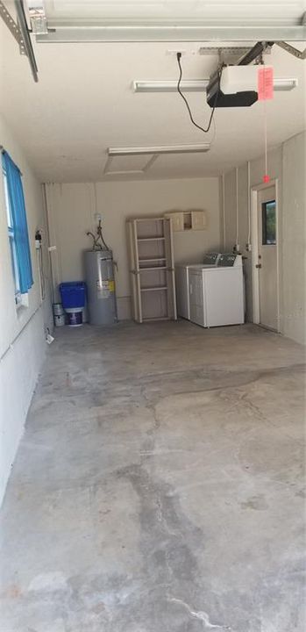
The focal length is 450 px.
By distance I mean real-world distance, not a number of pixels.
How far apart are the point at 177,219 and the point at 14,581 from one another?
6.76 m

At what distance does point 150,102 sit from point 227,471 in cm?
291

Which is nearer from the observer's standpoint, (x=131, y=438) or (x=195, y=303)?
(x=131, y=438)

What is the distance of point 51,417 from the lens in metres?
3.64

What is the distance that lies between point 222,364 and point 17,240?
2.47 metres

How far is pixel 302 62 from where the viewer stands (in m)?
3.06

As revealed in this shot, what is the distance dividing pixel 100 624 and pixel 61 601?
0.20 m

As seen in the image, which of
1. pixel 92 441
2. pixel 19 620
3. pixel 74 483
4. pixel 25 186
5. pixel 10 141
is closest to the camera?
pixel 19 620

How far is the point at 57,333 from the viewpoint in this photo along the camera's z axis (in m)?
7.11

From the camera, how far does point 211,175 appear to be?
784 centimetres

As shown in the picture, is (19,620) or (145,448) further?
(145,448)

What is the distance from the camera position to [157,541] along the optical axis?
205 centimetres

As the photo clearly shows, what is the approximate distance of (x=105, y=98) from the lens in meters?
3.54

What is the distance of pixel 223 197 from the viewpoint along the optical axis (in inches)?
313

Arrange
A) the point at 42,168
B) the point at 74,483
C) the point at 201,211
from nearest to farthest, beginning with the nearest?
1. the point at 74,483
2. the point at 42,168
3. the point at 201,211

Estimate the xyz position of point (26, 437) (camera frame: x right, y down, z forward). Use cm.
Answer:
(-91, 88, 326)

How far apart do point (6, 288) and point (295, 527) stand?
90.7 inches

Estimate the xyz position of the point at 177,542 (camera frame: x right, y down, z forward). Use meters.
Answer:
(0.11, 1.02, 2.04)

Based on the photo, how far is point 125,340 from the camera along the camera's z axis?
641 cm

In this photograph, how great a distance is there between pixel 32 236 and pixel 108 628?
15.1 ft

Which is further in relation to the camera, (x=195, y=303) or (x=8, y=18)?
(x=195, y=303)

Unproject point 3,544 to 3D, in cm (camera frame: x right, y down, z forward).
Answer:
(-69, 106, 209)

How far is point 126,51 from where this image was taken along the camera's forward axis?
2.71 m
